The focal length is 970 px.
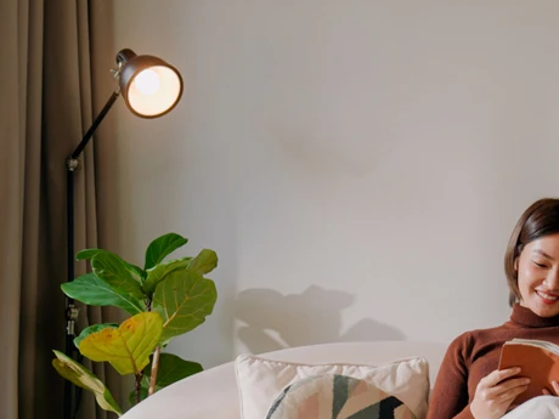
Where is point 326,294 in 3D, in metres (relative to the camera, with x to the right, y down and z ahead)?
(0.13, 0.23, 2.61)

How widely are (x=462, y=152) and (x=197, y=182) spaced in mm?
795

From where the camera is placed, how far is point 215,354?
2.76 meters

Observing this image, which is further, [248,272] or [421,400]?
[248,272]

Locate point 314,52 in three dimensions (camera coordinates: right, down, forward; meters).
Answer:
(0.10, -0.43, 2.72)

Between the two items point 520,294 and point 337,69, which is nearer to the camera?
point 520,294

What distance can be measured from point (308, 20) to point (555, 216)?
107 cm

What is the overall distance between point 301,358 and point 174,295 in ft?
1.31

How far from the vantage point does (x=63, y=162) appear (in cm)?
277

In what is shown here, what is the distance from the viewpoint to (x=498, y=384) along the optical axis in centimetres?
170

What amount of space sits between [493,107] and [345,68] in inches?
17.3

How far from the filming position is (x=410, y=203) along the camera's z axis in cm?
253

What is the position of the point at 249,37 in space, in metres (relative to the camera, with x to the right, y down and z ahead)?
(-0.08, -0.49, 2.82)

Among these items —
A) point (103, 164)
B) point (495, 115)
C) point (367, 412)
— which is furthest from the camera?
point (103, 164)

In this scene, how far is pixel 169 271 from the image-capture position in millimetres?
2407

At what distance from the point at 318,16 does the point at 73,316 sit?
1.05 meters

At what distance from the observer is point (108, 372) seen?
111 inches

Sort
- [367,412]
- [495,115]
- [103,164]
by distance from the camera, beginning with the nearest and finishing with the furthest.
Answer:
[367,412], [495,115], [103,164]

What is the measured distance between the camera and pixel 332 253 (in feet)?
8.56

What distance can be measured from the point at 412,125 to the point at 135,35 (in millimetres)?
940

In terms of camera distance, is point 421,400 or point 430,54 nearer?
point 421,400

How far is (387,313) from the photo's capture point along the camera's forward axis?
2.52m

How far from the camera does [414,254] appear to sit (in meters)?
2.50
